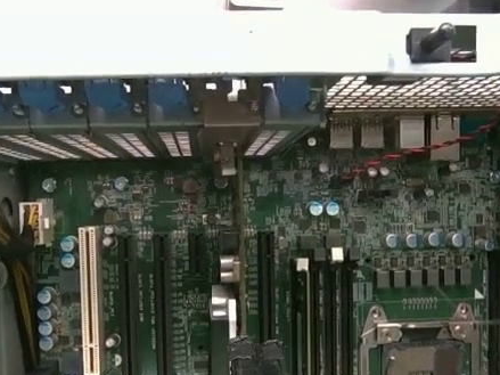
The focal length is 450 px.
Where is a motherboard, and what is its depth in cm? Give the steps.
Position in the image: (325, 263)
Edges: (36, 267), (487, 271)
Span in the image = √((487 - 36)² + (271 - 267)²) = 451 px
Physical span ≈ 27.5 cm
Depth = focal length × physical span / span in the image = 450 × 27.5 / 451 = 27.4 cm
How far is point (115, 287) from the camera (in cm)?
26.6
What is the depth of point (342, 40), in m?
0.118
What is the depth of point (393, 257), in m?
0.273
